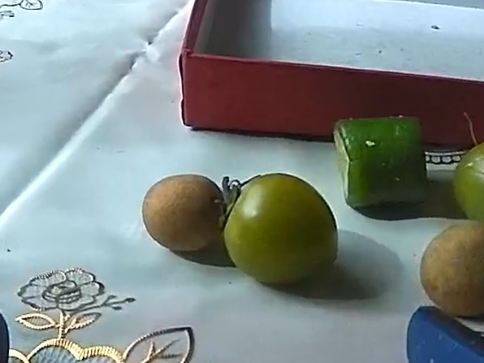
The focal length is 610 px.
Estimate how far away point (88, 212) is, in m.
0.21
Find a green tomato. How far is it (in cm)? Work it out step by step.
Pixel: (282, 232)
Opposite edges: (224, 229), (337, 229)
Apparent size = 337 − 224 = 113 px
True size ≈ 3.4 cm
Distance = focal length × true size ÷ apparent size = 610 × 3.4 ÷ 113 = 18.4 cm
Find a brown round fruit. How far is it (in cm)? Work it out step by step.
Pixel: (183, 206)
Opposite edges: (141, 213), (222, 213)
Apparent size = 222 − 141 = 81 px
True size ≈ 2.6 cm
Distance = focal length × true size ÷ apparent size = 610 × 2.6 ÷ 81 = 19.6 cm
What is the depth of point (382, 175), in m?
0.20
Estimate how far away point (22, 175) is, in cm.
23.0
